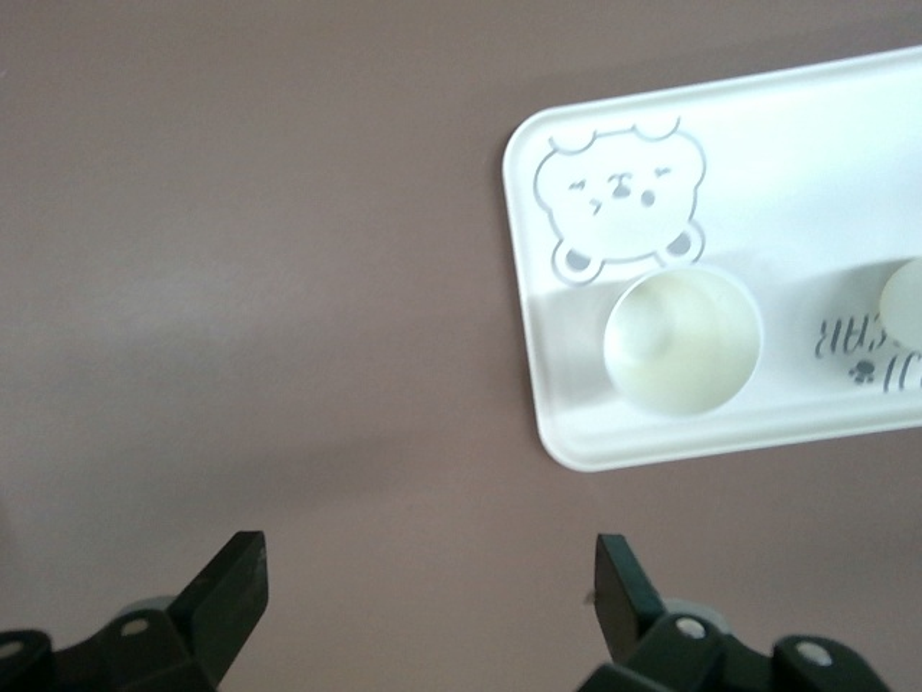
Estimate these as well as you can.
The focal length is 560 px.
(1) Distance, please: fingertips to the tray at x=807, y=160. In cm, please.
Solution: 32.5 cm
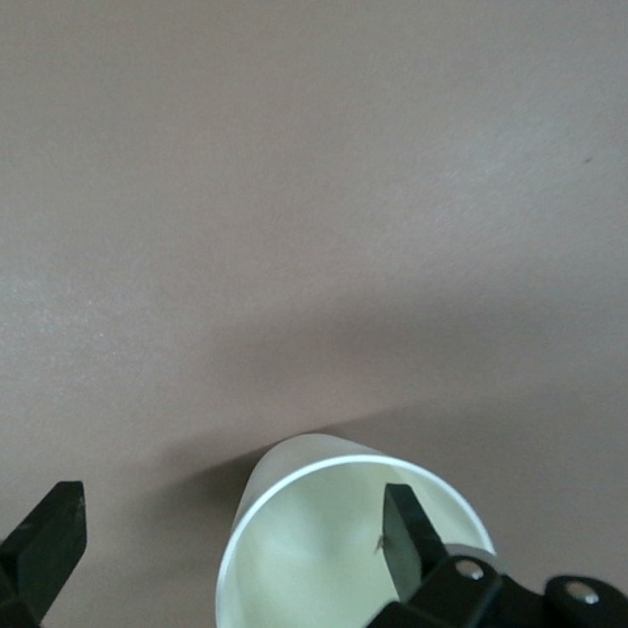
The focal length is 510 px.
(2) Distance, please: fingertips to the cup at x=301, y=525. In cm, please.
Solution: 6.2 cm
